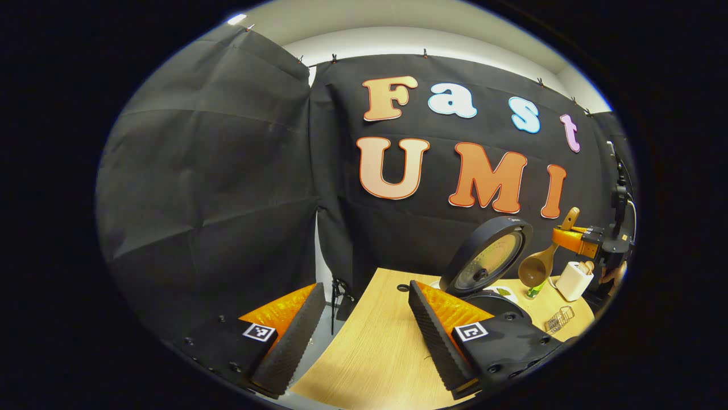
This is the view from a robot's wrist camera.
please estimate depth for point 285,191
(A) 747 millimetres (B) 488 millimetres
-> (A)
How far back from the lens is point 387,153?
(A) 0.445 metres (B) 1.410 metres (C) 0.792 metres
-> (C)
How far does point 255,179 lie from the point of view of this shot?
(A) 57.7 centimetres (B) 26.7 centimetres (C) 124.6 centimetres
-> (A)
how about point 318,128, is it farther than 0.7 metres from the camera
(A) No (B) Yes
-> (B)
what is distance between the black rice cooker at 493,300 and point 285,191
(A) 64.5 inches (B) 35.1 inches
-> (B)
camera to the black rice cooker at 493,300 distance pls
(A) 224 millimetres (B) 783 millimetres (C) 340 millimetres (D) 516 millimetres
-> (C)
